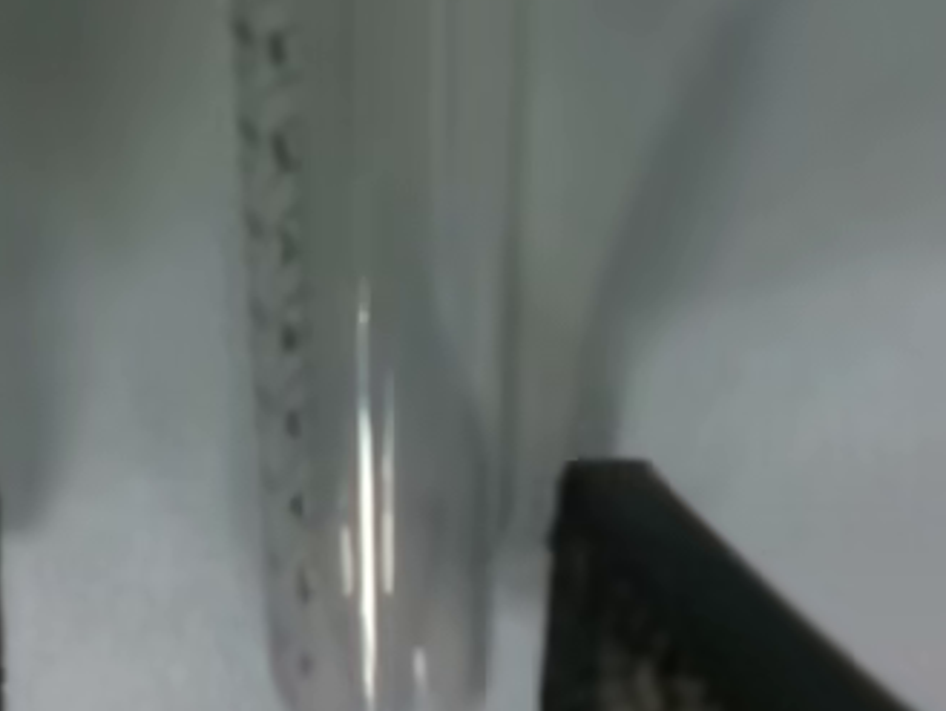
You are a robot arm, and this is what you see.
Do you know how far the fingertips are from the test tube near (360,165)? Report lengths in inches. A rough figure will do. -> 1
